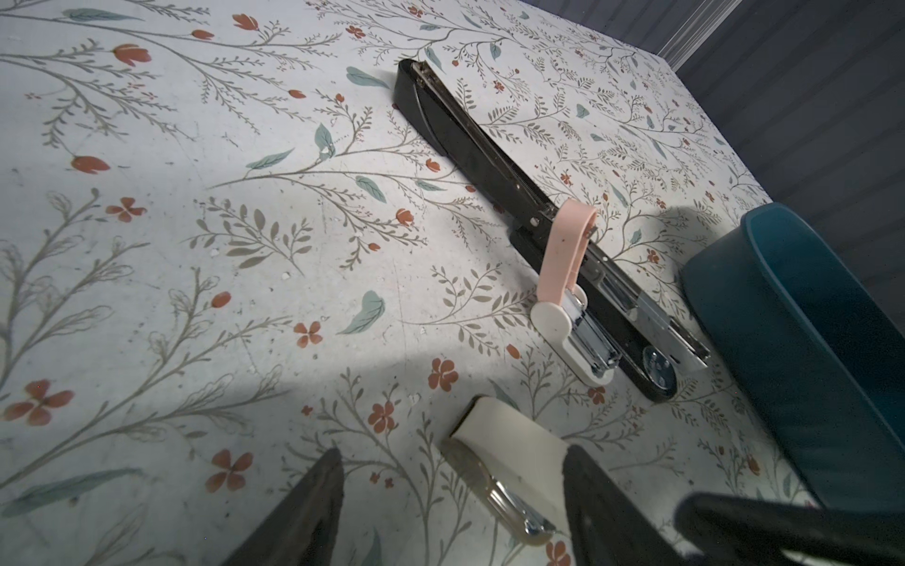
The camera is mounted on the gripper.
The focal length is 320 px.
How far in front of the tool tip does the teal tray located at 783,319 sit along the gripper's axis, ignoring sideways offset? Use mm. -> roughly 126 mm
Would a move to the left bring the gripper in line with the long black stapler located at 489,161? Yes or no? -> no
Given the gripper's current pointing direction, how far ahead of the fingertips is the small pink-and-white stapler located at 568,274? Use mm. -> roughly 93 mm
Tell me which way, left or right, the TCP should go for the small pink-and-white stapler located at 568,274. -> right
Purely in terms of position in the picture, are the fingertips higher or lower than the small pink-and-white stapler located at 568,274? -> lower
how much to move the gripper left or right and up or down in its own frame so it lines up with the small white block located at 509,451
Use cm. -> right by 2.3 cm, down by 2.4 cm
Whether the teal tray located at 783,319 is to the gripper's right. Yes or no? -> yes
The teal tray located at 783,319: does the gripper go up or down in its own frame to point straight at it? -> down
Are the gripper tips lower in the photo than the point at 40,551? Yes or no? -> no
